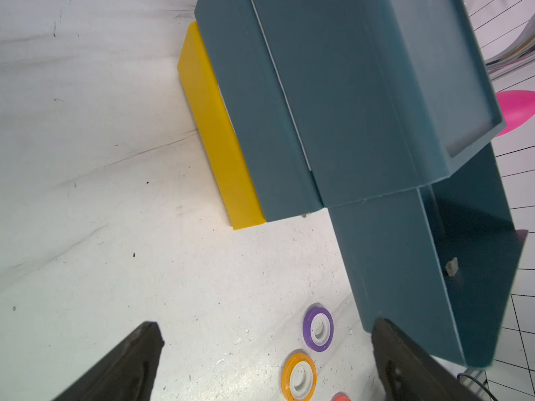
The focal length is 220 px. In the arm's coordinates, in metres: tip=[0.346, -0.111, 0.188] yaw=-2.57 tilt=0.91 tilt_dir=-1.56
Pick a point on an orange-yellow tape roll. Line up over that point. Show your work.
Orange-yellow tape roll: at (300, 373)
Going straight down, the gripper lands at: (164, 290)
Offset right in the image ≈ 0.187 m
Offset up in the image ≈ -0.110 m
Image right, in the arm's axes = (cos(yaw), sin(yaw)) = (cos(-2.57), sin(-2.57)) = (-0.841, -0.541)
Image up, in the arm's axes = (-sin(yaw), cos(yaw)) = (0.541, -0.841)
Move = offset right × image right + offset up × image up = 0.187 × (-0.841, -0.541) + (-0.110) × (0.541, -0.841) = (-0.217, -0.009) m
Goal = tip + move = (0.346, -0.111) + (-0.217, -0.009) = (0.129, -0.120) m
Distance to move = √((-0.217)² + (-0.009)²) = 0.217 m
Lined up before moving (within 0.02 m)? 0.217 ≥ 0.02, so no
